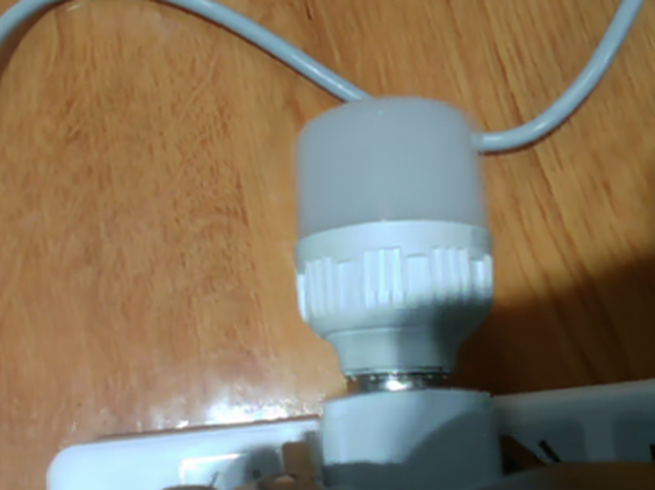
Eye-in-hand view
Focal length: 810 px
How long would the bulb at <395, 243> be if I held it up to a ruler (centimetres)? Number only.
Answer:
6.9
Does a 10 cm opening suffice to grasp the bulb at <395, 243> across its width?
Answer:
yep
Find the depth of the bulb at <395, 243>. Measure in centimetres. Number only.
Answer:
18.5
